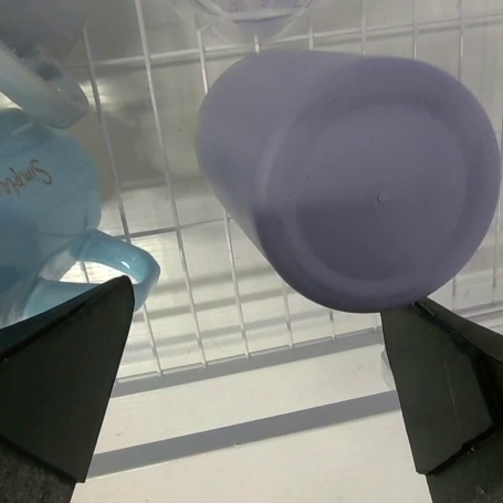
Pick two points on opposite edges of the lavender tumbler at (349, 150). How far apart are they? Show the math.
Actual size: about 5.7 cm
Opposite edges: (335, 309), (358, 55)
Size in pixels = sqrt((358 - 335)^2 + (309 - 55)^2) = 255 px
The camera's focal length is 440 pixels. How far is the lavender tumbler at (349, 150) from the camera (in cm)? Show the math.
Distance = focal length * actual size / size in pixels = 440 * 5.7 / 255 = 9.8 cm
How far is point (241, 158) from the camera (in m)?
0.107
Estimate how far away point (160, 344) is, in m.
0.296
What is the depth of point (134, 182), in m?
0.260
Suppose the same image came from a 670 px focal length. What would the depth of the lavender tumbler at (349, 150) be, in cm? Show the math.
Distance = focal length * actual size / size in pixels = 670 * 5.7 / 255 = 15.0 cm
